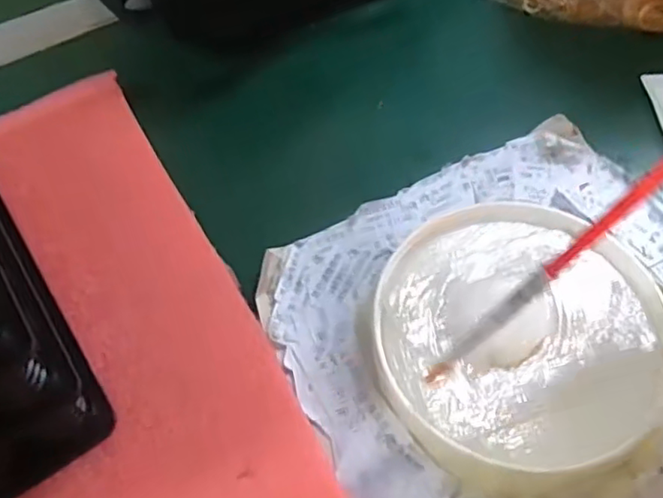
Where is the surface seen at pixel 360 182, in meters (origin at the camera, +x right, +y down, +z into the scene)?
(0.021, -0.047, 0.420)

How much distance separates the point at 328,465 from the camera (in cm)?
22.7

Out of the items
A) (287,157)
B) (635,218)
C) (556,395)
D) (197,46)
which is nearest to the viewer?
(556,395)

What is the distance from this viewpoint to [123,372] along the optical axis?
0.815ft

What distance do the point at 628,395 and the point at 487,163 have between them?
0.134 metres

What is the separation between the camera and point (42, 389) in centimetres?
20.7

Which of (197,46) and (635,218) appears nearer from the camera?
(635,218)

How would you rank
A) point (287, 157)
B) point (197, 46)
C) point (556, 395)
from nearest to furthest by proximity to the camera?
point (556, 395)
point (197, 46)
point (287, 157)

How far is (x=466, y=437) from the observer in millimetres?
222

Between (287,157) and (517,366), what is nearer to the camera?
(517,366)

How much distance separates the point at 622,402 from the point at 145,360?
0.194 meters

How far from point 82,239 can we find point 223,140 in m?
0.124

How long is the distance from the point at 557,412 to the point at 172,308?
0.167 metres

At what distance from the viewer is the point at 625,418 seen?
229 mm

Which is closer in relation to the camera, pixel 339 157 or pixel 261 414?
pixel 261 414

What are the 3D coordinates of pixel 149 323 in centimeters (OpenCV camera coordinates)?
(-7.9, 3.2, 26.1)

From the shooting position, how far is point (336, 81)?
1.318 ft

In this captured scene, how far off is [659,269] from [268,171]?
0.775ft

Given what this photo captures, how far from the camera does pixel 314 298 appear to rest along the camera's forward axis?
0.889 feet

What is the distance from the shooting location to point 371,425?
238 millimetres

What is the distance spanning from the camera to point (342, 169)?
1.359ft

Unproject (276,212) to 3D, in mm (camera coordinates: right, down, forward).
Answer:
(-36, -24, 395)

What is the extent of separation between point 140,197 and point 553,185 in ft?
0.674
